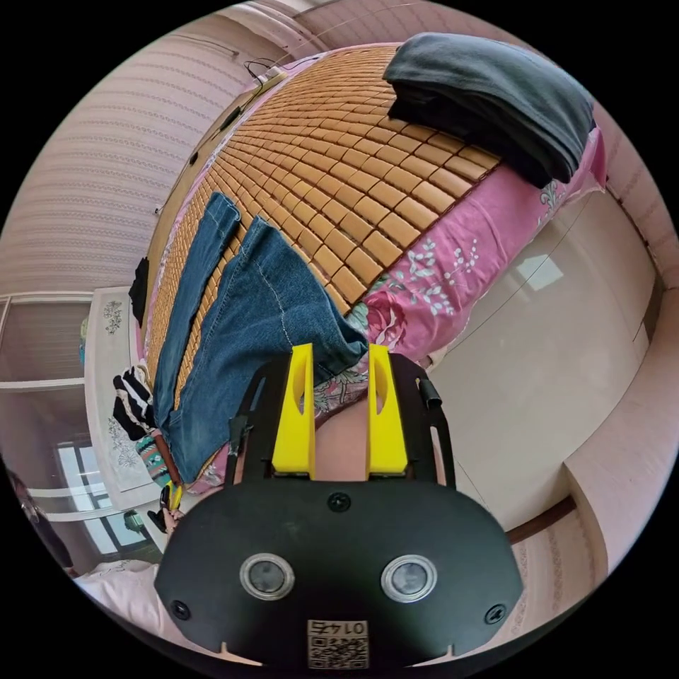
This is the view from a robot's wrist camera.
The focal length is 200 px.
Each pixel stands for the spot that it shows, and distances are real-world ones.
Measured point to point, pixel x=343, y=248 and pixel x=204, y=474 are 77.6 cm apart.
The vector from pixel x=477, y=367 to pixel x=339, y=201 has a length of 66.1 cm.
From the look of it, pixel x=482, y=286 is 17.5 cm from the camera.
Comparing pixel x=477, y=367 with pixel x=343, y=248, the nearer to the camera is pixel x=343, y=248.
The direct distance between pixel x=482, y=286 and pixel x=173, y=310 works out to 80.2 cm.
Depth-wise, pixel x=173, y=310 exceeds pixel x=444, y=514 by 49.0 cm.
